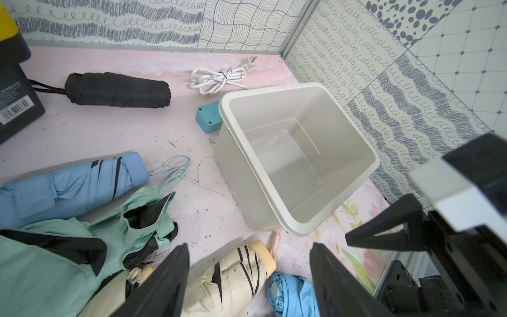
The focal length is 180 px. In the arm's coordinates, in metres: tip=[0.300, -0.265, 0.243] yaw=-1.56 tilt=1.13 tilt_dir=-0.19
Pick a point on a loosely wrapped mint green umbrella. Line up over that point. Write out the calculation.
Loosely wrapped mint green umbrella: at (54, 261)
Where the gripper would land: (195, 277)
Gap right in the image ≈ -0.135 m
Gap up in the image ≈ 0.006 m
Image right, in the arm's axes = (cos(yaw), sin(yaw)) = (cos(-1.56), sin(-1.56)) = (0.011, -1.000)
Image up, in the arm's axes = (-sin(yaw), cos(yaw)) = (1.000, 0.011)
Move = gap right * image right + gap up * image up = -0.135 * (0.011, -1.000) + 0.006 * (1.000, 0.011) = (0.005, 0.135) m
New position = tip + move = (0.300, -0.265) + (0.005, 0.135) = (0.305, -0.130) m
Distance to move = sqrt(0.005^2 + 0.135^2) = 0.135 m
Lined up already (within 0.02 m)? 0.135 >= 0.02, so no
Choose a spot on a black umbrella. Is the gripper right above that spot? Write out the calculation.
Black umbrella: at (114, 91)
Where the gripper would land: (195, 277)
Gap right in the image ≈ -0.183 m
Gap up in the image ≈ 0.249 m
Image right, in the arm's axes = (cos(yaw), sin(yaw)) = (cos(-1.56), sin(-1.56)) = (0.011, -1.000)
Image up, in the arm's axes = (-sin(yaw), cos(yaw)) = (1.000, 0.011)
Move = gap right * image right + gap up * image up = -0.183 * (0.011, -1.000) + 0.249 * (1.000, 0.011) = (0.247, 0.186) m
New position = tip + move = (0.300, -0.265) + (0.247, 0.186) = (0.547, -0.079) m
Distance to move = sqrt(0.247^2 + 0.186^2) = 0.309 m
Lined up (within 0.02 m)? 0.309 >= 0.02, so no
